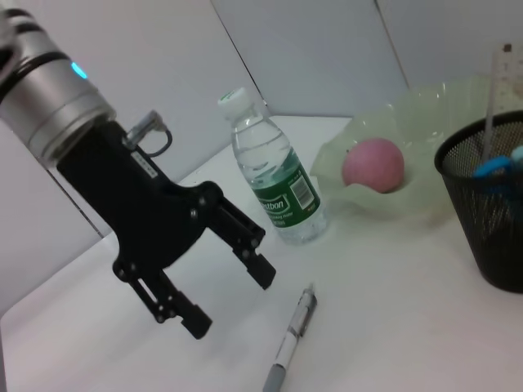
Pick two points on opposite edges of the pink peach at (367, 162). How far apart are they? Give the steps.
True span ~ 6.2 cm
Opposite edges: (345, 157), (403, 170)
Span in the image = sqrt((403 - 345)**2 + (170 - 157)**2) = 59 px
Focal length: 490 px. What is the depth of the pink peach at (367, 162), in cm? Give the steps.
Depth = focal length * true span / span in the image = 490 * 6.2 / 59 = 51.5 cm
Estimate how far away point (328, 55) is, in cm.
72.6
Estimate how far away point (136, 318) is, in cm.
59.1
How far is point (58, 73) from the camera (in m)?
0.32
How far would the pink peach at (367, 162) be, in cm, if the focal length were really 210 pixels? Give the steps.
Depth = focal length * true span / span in the image = 210 * 6.2 / 59 = 22.1 cm
